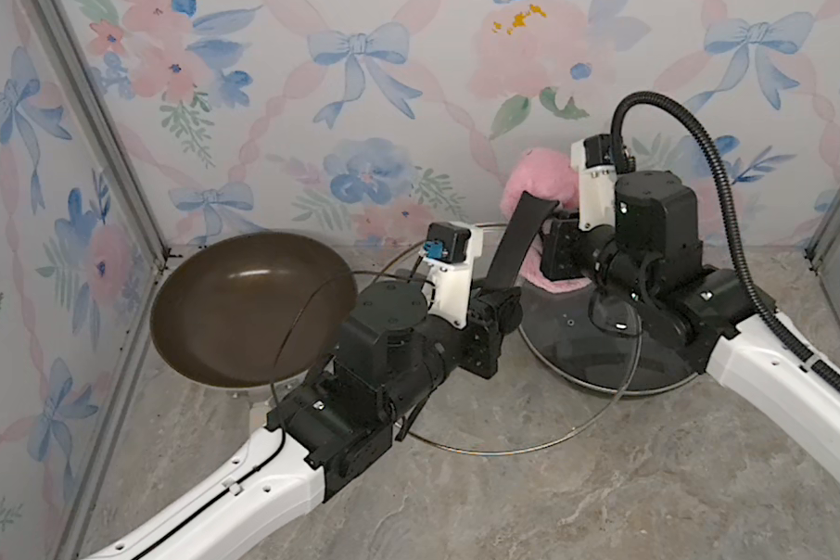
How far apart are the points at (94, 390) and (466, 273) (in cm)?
73.7
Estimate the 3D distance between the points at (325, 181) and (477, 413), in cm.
46.8
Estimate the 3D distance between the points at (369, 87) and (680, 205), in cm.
60.2
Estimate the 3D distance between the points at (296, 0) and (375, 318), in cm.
60.6
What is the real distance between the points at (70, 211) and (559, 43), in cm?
74.5
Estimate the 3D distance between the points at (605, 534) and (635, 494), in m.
0.075
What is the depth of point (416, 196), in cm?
118.6
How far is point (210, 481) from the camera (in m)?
0.494
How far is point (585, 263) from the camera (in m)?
0.688
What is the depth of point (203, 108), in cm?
105.3
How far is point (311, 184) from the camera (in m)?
1.165
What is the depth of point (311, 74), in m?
1.013
